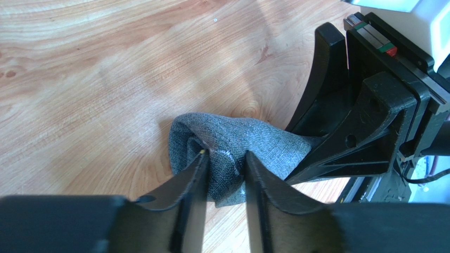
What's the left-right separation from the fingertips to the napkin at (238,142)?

Maybe 0.3 in to the right.

